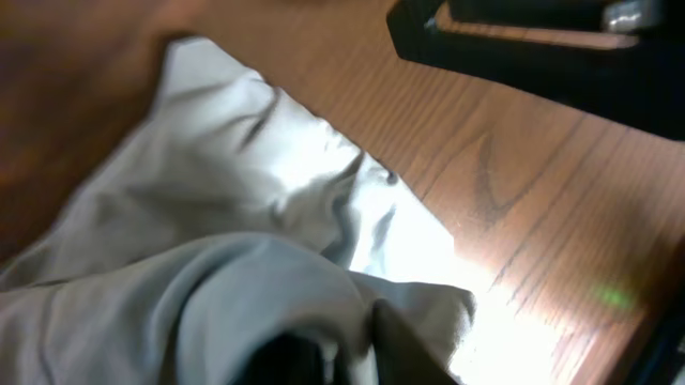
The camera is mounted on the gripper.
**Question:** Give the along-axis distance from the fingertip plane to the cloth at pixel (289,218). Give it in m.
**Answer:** 0.104 m

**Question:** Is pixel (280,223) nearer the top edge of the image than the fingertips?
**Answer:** yes

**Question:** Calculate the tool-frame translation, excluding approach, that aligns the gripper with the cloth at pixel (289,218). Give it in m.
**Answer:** left 0.031 m and down 0.030 m

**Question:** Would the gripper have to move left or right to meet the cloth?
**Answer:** left

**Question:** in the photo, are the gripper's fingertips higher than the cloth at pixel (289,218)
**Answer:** no

